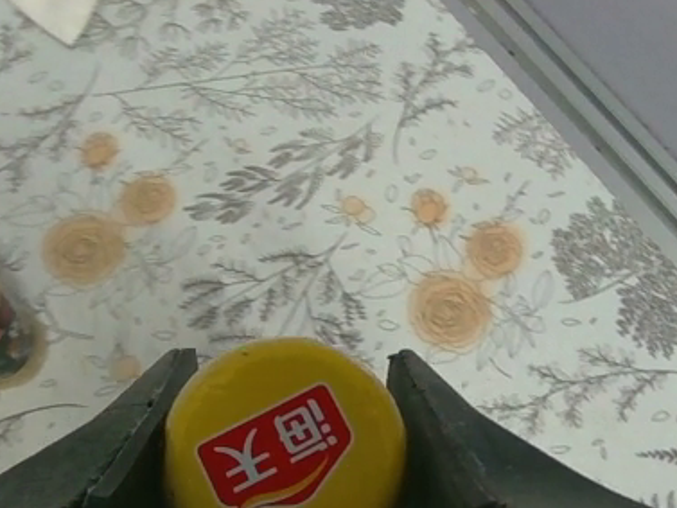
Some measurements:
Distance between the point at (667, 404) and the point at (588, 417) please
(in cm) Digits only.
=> 3.9
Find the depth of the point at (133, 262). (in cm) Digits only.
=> 37.9
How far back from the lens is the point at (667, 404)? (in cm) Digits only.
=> 37.3
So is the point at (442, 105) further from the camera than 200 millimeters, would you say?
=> Yes.
